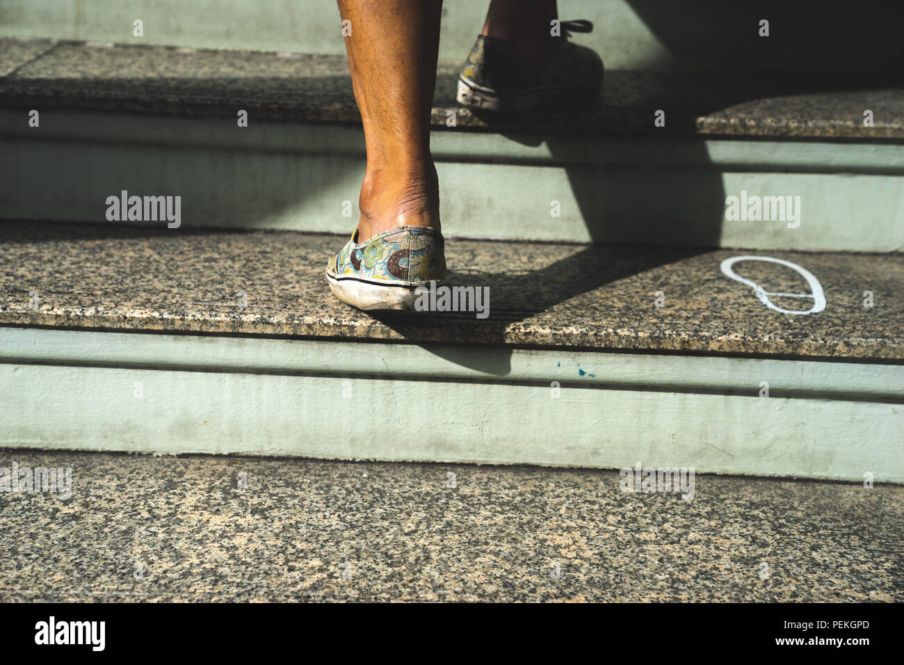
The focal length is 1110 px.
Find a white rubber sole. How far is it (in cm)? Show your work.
Position in the image: (525, 97)
Edges: (458, 99), (599, 92)
Span in pixels = √((599 - 458)² + (99 - 92)²) = 141 px
Physical span ≈ 13.8 cm
Depth = focal length · physical span / span in pixels = 1110 · 13.8 / 141 = 108.6 cm
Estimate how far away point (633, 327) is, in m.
0.935
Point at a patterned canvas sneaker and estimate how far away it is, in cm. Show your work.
Position in the image: (529, 75)
Edges: (458, 83), (601, 68)
Span in pixels = √((601 - 458)² + (83 - 68)²) = 144 px
Physical span ≈ 14.0 cm
Depth = focal length · physical span / span in pixels = 1110 · 14.0 / 144 = 107.9 cm
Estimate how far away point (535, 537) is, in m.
0.883
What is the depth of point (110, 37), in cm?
133.1
